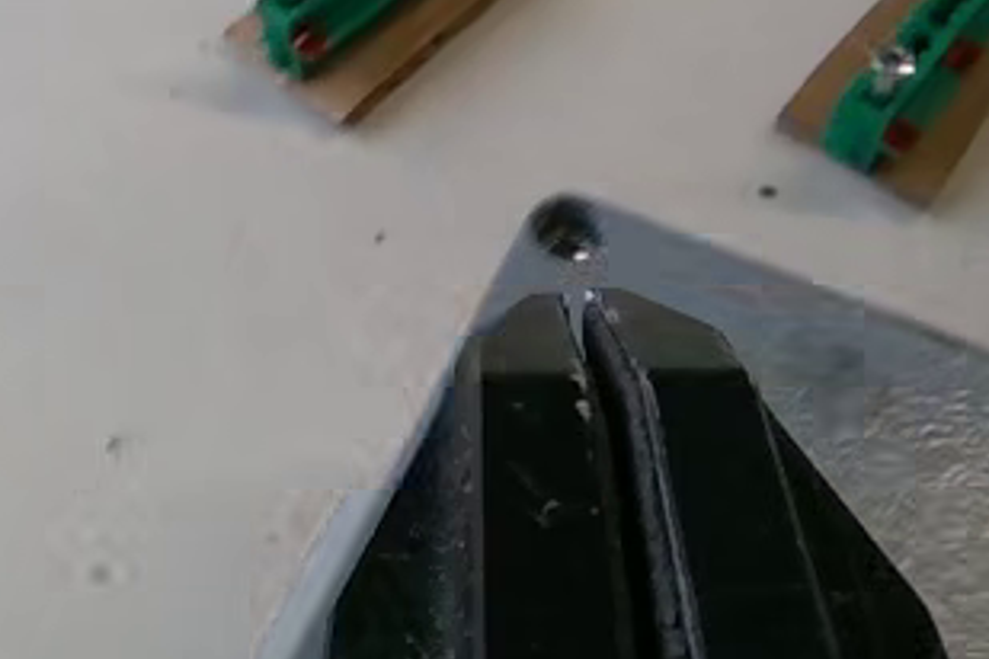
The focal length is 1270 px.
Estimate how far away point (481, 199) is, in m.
0.20
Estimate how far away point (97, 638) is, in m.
0.17
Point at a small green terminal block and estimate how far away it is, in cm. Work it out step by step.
Position in the image: (907, 87)
Edges: (900, 27), (960, 76)
Size in pixels = sqrt((960 - 900)**2 + (76 - 27)**2) = 77 px
True size ~ 1.3 cm
Depth = focal length * true size / size in pixels = 1270 * 1.3 / 77 = 21.4 cm
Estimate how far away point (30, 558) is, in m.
0.17
